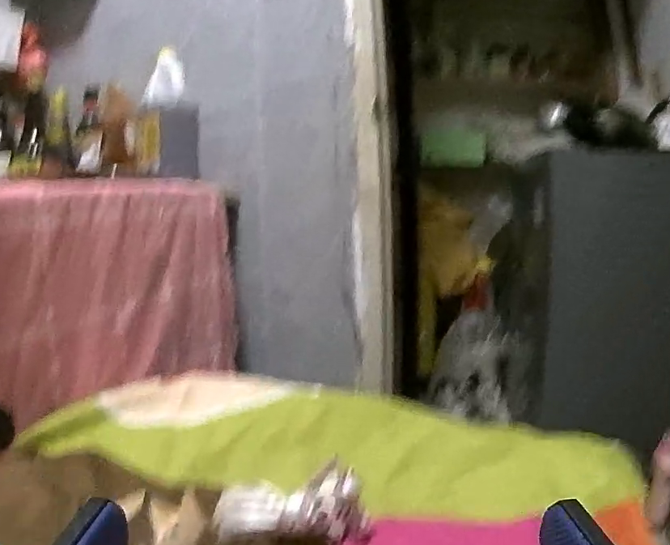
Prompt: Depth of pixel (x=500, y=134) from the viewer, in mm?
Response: Around 1907 millimeters.

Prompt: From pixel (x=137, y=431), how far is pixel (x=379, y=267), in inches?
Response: Around 20.3 inches.

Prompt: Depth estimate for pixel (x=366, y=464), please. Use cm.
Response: Around 34.8 centimeters.

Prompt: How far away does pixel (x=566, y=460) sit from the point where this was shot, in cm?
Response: Around 29.7 centimeters.

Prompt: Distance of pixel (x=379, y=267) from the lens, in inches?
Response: Around 32.4 inches.

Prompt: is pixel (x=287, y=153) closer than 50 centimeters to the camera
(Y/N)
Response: N.

